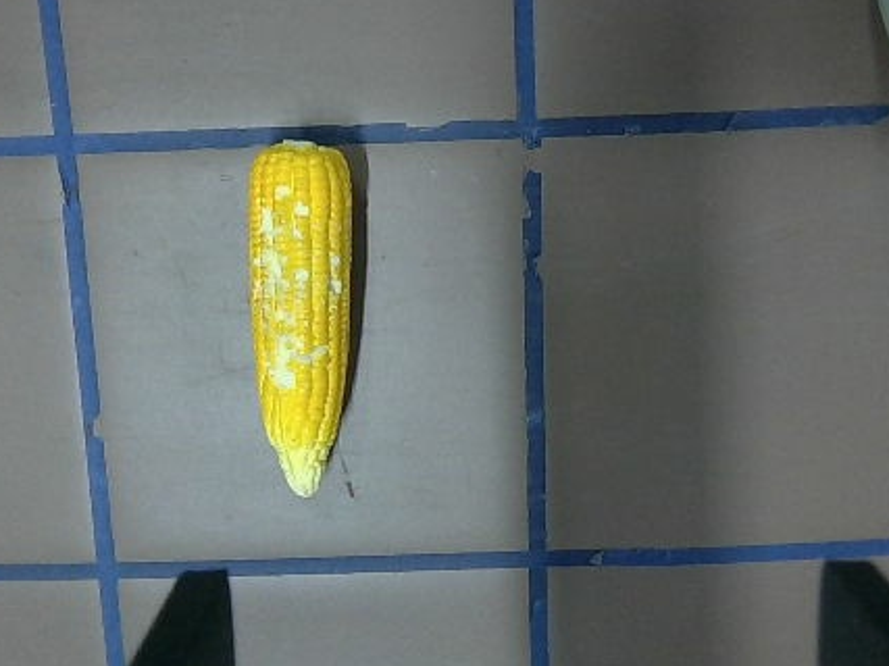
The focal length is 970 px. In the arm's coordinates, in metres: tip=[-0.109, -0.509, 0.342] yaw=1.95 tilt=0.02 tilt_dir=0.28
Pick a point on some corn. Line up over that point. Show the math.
Corn: pixel (305, 315)
Going straight down, the gripper lands at: (472, 265)
Offset right in the image ≈ -0.081 m
Offset up in the image ≈ -0.015 m
Image right, in the arm's axes = (cos(yaw), sin(yaw)) = (cos(1.95), sin(1.95)) = (-0.370, 0.929)
Image up, in the arm's axes = (-sin(yaw), cos(yaw)) = (-0.929, -0.370)
Move = offset right × image right + offset up × image up = -0.081 × (-0.370, 0.929) + (-0.015) × (-0.929, -0.370) = (0.044, -0.070) m
New position = tip + move = (-0.109, -0.509) + (0.044, -0.070) = (-0.065, -0.579) m
Length of the move = √(0.044² + (-0.070)²) = 0.083 m
Lined up to begin with (within 0.02 m)? 0.083 ≥ 0.02, so no
